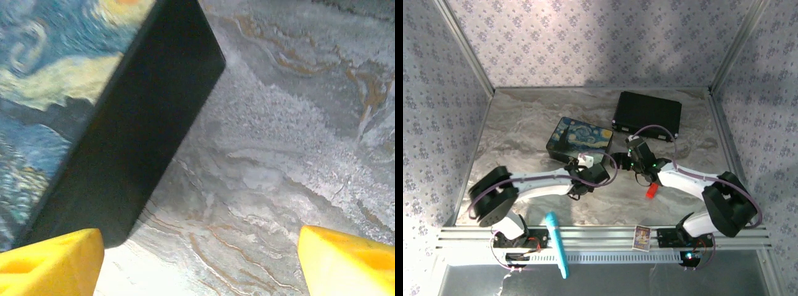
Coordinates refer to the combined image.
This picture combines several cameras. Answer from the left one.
In the approach direction, what's the distance between the fingertips and the box at (123, 123) in inches? 1.9 in along the approach axis.
how far should the hand go to the side and up or down to be in front of the box at (123, 123)
Answer in inches. Roughly 1.5 in to the left and 1.2 in up.
